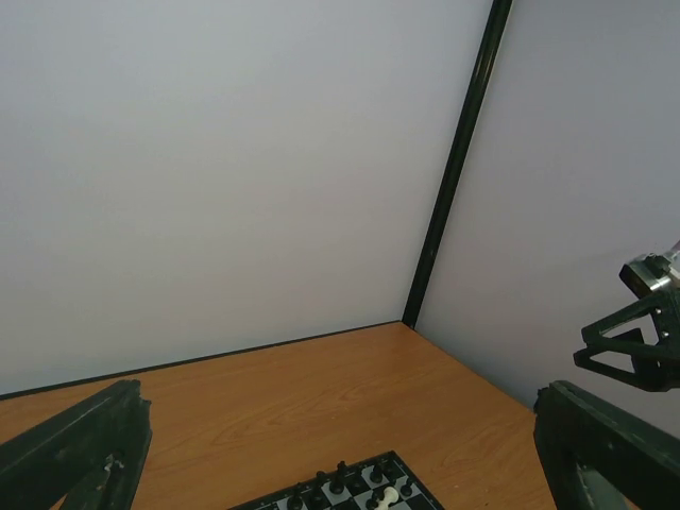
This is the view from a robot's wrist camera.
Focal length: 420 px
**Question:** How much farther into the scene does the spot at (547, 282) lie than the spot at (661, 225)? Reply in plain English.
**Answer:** Taking the spot at (661, 225) as the reference, the spot at (547, 282) is farther away by 0.158 m.

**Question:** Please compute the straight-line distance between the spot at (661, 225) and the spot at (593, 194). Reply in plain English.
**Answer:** The vector from the spot at (661, 225) to the spot at (593, 194) has a length of 0.124 m.

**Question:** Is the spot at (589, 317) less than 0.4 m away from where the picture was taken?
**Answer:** no

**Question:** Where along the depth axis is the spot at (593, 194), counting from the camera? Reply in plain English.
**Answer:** Judging by eye, the spot at (593, 194) is 0.789 m from the camera.

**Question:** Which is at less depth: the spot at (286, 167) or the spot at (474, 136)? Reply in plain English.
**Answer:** Measured from the camera, the closer of the spot at (286, 167) and the spot at (474, 136) is the spot at (286, 167).

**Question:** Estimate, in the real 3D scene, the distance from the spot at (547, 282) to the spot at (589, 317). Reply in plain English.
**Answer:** The direct distance between the spot at (547, 282) and the spot at (589, 317) works out to 0.103 m.

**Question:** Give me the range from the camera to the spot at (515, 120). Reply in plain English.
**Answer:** The camera is separated from the spot at (515, 120) by 0.902 m.

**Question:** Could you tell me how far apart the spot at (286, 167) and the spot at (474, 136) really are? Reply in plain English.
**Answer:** The spot at (286, 167) and the spot at (474, 136) sit about 0.493 m from each other.

